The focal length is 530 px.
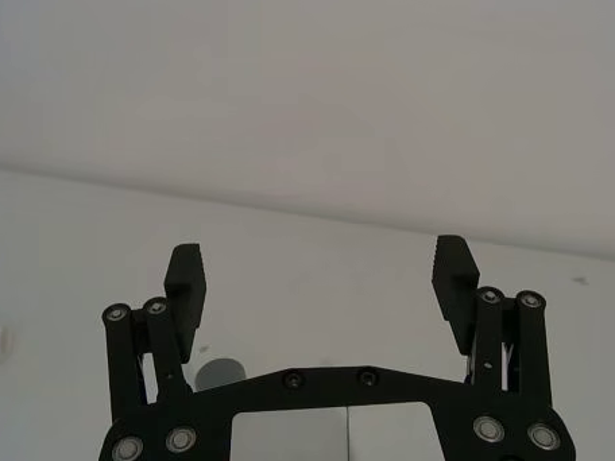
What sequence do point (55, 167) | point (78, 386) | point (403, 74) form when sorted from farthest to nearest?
point (55, 167) > point (403, 74) > point (78, 386)

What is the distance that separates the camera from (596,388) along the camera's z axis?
31.5cm

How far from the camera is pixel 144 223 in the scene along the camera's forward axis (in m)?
0.415

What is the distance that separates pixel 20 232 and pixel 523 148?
0.381 meters

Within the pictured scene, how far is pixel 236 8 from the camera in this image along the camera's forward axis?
362 mm

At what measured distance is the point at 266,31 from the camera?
36.7 cm

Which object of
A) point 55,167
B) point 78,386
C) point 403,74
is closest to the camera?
point 78,386

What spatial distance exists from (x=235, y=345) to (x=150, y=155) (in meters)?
0.199

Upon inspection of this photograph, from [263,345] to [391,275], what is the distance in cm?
11.0

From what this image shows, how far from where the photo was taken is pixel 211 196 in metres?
0.454

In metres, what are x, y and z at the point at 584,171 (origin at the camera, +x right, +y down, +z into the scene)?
(0.203, -0.043, 0.387)

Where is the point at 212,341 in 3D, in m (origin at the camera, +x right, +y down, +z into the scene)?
(-0.058, 0.067, 0.325)

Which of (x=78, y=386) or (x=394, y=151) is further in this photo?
(x=394, y=151)

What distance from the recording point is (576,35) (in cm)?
33.7

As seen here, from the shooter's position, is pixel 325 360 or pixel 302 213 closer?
pixel 325 360

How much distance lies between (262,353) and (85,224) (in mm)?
189

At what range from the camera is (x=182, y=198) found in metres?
0.447

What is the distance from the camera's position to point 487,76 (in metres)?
0.360

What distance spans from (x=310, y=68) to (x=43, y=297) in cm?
24.0

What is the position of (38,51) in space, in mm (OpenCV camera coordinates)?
(-212, -141, 406)

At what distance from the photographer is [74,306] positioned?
34.1 centimetres

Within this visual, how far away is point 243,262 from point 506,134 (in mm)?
212
